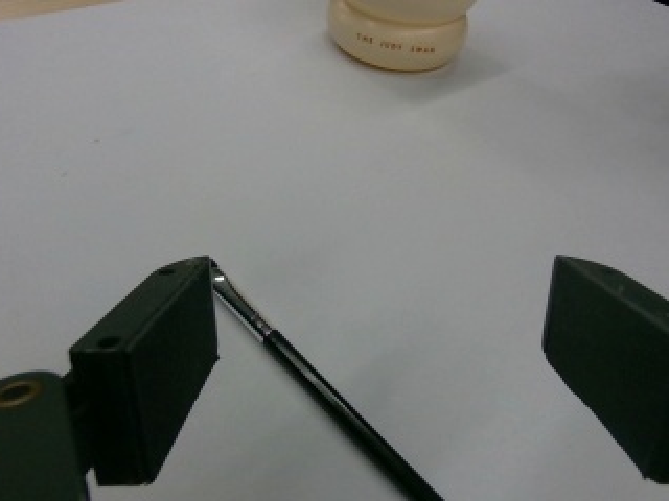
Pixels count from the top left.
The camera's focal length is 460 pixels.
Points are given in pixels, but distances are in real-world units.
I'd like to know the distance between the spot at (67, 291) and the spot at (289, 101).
7 in

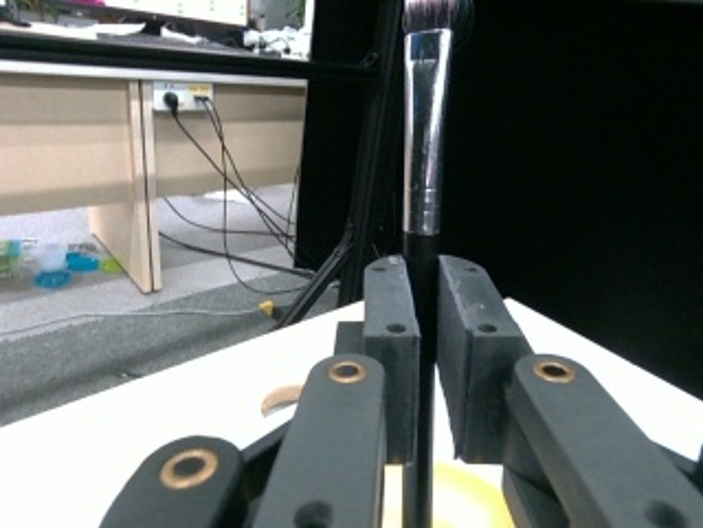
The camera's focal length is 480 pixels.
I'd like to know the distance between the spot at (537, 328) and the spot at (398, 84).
34 in

